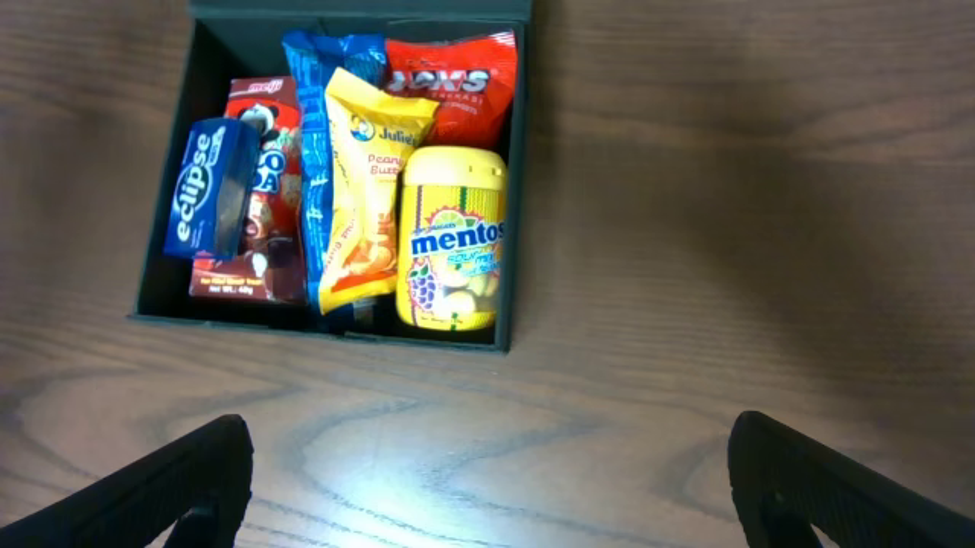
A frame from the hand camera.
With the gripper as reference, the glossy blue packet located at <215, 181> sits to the left.
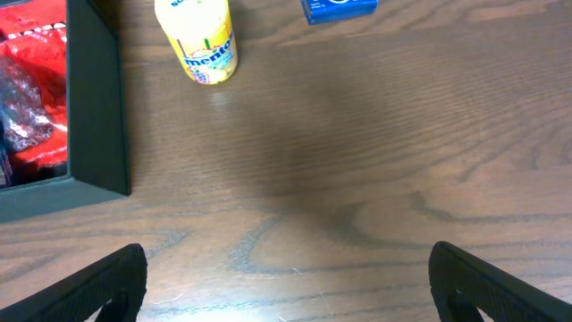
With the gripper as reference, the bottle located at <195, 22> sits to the left.
